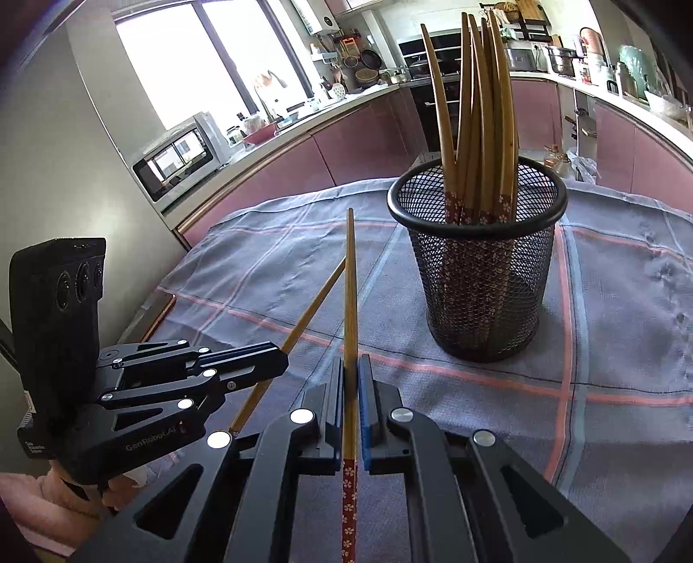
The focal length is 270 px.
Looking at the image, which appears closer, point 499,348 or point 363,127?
point 499,348

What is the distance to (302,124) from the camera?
93.3 cm

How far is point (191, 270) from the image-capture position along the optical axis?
1.327ft

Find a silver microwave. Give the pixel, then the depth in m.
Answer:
(179, 157), 0.690 m

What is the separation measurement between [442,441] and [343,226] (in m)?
0.274

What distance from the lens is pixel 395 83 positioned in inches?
70.92

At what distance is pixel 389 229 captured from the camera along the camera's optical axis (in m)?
0.272

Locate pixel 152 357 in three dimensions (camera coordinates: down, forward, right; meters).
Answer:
(0.036, 0.131, -0.122)

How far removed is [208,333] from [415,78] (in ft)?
8.138

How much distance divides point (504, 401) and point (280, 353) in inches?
5.19

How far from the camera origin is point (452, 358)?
153 millimetres

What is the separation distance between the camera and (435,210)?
0.475 ft

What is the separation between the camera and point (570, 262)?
0.152 m

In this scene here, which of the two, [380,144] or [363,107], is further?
[380,144]

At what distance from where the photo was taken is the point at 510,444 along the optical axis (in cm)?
10.2

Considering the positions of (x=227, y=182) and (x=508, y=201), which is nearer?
(x=508, y=201)

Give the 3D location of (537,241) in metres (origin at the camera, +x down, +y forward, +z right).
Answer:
(-0.023, 0.083, 0.075)

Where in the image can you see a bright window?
(186, 65)

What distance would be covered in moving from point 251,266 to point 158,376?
216 mm
